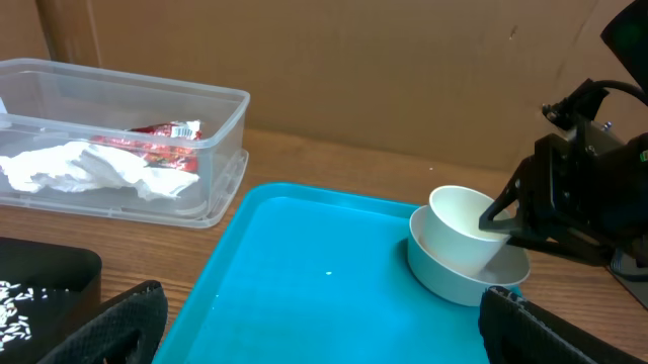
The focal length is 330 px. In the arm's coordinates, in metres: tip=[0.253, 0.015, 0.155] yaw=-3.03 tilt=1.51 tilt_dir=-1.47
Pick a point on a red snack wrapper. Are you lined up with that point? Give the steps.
Red snack wrapper: pixel (163, 156)
Where the gripper would land, going straight down: below the image
Error right in the image ≈ -0.146 m
Error up in the image ≈ 0.226 m
Image right, in the arm's axes = (cos(yaw), sin(yaw)) = (cos(-3.03), sin(-3.03)) = (-0.994, -0.111)
Image up, in the arm's axes = (-sin(yaw), cos(yaw)) = (0.111, -0.994)
Move = error right × image right + error up × image up = -0.146 × (-0.994, -0.111) + 0.226 × (0.111, -0.994) = (0.170, -0.208) m
New position = tip + move = (0.253, 0.015) + (0.170, -0.208) = (0.423, -0.193) m
Length of the move = √(0.170² + (-0.208)²) = 0.269 m
Lined up (within 0.02 m)? 0.269 ≥ 0.02, so no
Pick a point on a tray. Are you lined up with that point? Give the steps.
Tray: pixel (309, 296)
Where the gripper would land, going straight down: below the image
Error right in the image ≈ 0.013 m
Error up in the image ≈ 0.142 m
Image right, in the arm's axes = (cos(yaw), sin(yaw)) = (cos(-3.03), sin(-3.03)) = (-0.994, -0.111)
Image up, in the arm's axes = (-sin(yaw), cos(yaw)) = (0.111, -0.994)
Move = error right × image right + error up × image up = 0.013 × (-0.994, -0.111) + 0.142 × (0.111, -0.994) = (0.003, -0.143) m
New position = tip + move = (0.253, 0.015) + (0.003, -0.143) = (0.256, -0.128) m
Length of the move = √(0.003² + (-0.143)²) = 0.143 m
Lined up (within 0.02 m)? 0.143 ≥ 0.02, so no
